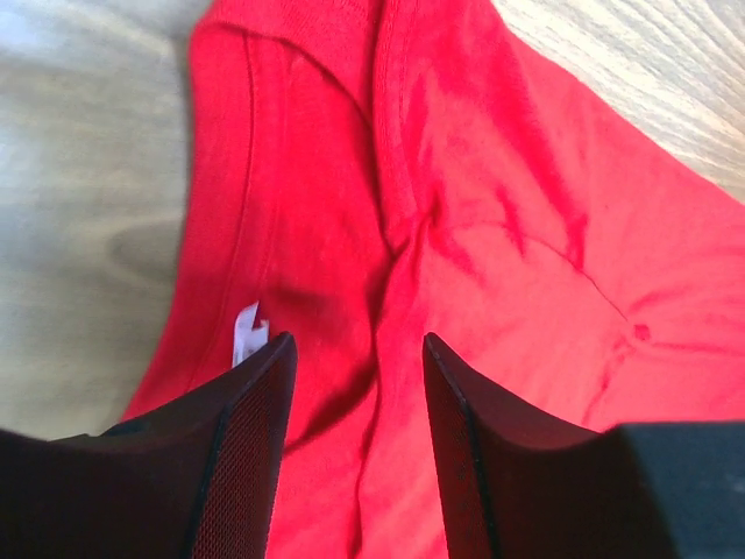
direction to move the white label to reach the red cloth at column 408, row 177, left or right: right
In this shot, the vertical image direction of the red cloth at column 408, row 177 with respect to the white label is up.
